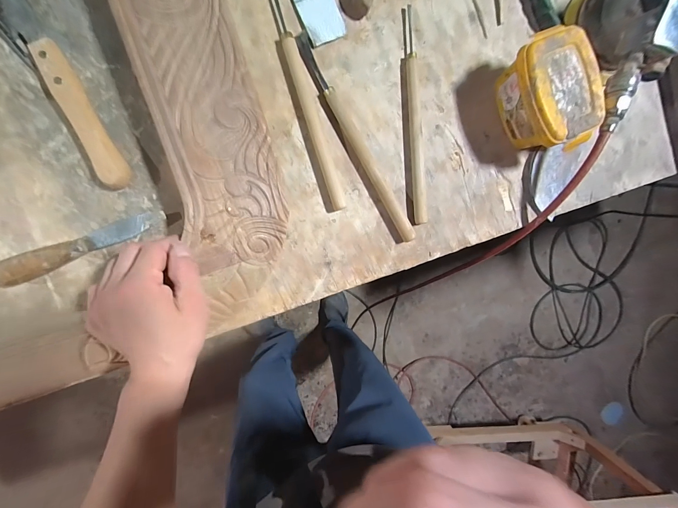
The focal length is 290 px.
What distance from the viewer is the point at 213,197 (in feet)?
0.914

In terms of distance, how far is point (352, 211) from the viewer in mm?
337

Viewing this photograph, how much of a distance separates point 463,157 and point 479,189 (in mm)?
44

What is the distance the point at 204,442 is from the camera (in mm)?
1233

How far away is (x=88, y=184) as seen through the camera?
299mm

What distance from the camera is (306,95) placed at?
307 millimetres

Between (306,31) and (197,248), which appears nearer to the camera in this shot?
(197,248)

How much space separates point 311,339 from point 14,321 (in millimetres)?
1256

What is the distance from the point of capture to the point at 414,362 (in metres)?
1.336

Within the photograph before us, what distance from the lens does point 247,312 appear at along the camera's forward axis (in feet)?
1.085

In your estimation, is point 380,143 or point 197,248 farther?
point 380,143

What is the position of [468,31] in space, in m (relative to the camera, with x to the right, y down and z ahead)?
(0.154, -0.265, 0.342)

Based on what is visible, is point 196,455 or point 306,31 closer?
point 306,31

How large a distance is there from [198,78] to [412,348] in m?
1.298

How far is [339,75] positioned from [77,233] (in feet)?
1.084

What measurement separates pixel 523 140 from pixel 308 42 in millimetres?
268

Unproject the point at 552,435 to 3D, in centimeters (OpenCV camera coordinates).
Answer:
(97.0, 82.6, 130.3)

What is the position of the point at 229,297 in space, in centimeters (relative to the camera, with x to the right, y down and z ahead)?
(-11.6, 4.6, 30.4)

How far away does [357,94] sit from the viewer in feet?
1.078

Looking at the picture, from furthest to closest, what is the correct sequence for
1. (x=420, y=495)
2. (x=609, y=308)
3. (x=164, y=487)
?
(x=609, y=308) > (x=164, y=487) > (x=420, y=495)

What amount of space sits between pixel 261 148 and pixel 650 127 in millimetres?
524

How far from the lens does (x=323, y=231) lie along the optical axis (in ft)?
1.096

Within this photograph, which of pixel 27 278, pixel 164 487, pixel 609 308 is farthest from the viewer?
pixel 609 308
